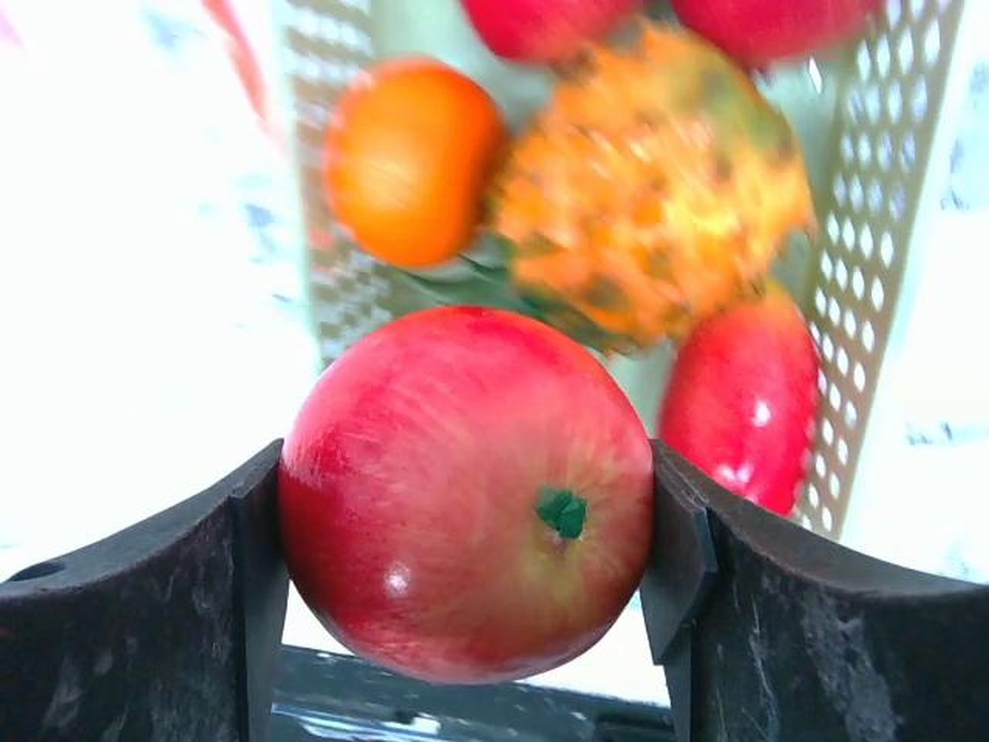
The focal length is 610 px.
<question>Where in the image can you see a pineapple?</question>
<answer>(649, 201)</answer>
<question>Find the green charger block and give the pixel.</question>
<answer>Not in the image.</answer>
